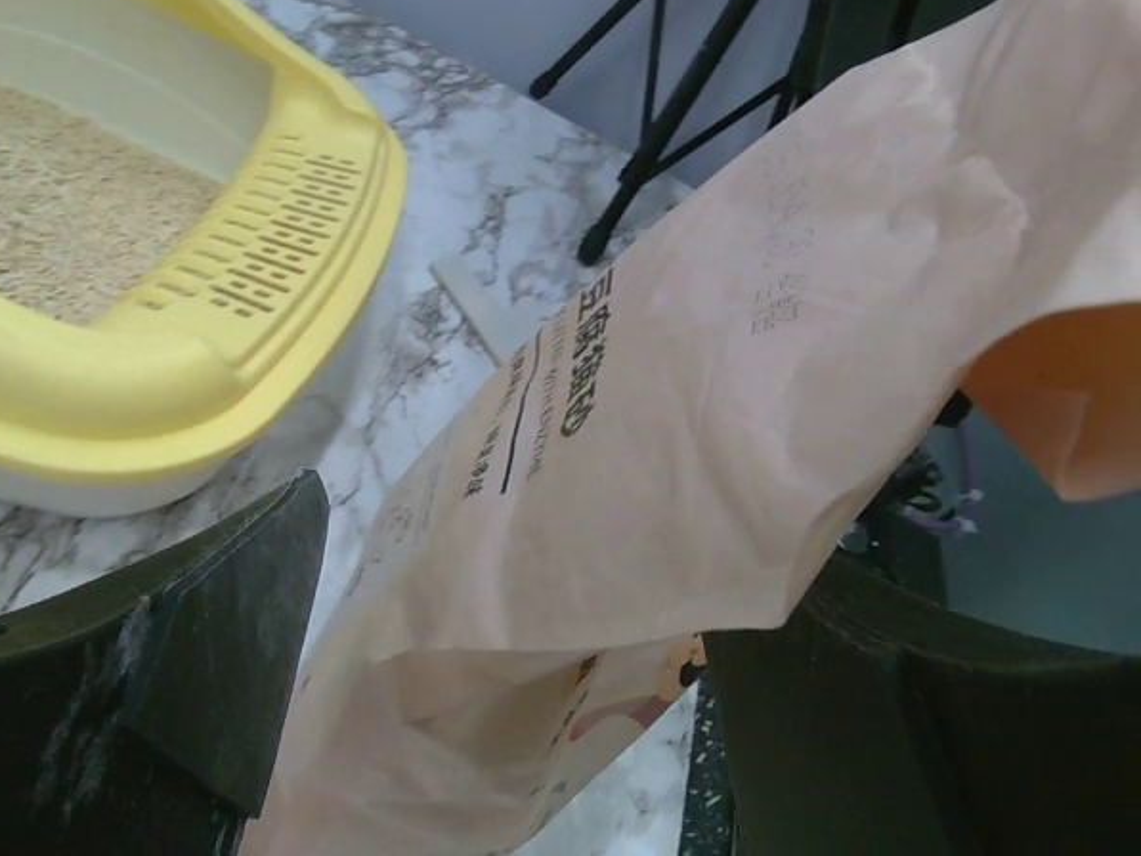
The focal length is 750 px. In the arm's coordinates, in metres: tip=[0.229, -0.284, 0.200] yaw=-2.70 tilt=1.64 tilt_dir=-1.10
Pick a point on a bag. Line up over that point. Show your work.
Bag: pixel (956, 201)
Spot straight below the gripper: (341, 781)
Error right in the picture ≈ 0.027 m
Error up in the picture ≈ -0.011 m, after correcting for the viewing angle (in raw pixels, the point is above the landing spot)
Picture right, in the arm's axes = (cos(yaw), sin(yaw)) = (cos(-2.70), sin(-2.70)) = (-0.904, -0.427)
Picture up, in the arm's axes = (-sin(yaw), cos(yaw)) = (0.427, -0.904)
Move = error right × picture right + error up × picture up = 0.027 × (-0.904, -0.427) + (-0.011) × (0.427, -0.904) = (-0.029, -0.002) m
Target = tip + move = (0.229, -0.284) + (-0.029, -0.002) = (0.200, -0.286) m
Distance to move = √((-0.029)² + (-0.002)²) = 0.029 m
Lined up before moving (within 0.02 m)? 0.029 ≥ 0.02, so no
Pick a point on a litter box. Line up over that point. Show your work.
Litter box: pixel (115, 415)
Spot straight below the gripper: (341, 781)
Error right in the picture ≈ -0.099 m
Error up in the picture ≈ 0.067 m
Picture right, in the arm's axes = (cos(yaw), sin(yaw)) = (cos(-2.70), sin(-2.70)) = (-0.904, -0.427)
Picture up, in the arm's axes = (-sin(yaw), cos(yaw)) = (0.427, -0.904)
Move = error right × picture right + error up × picture up = -0.099 × (-0.904, -0.427) + 0.067 × (0.427, -0.904) = (0.118, -0.018) m
Target = tip + move = (0.229, -0.284) + (0.118, -0.018) = (0.347, -0.302) m
Distance to move = √(0.118² + (-0.018)²) = 0.119 m
Lined up before moving (within 0.02 m)? 0.119 ≥ 0.02, so no
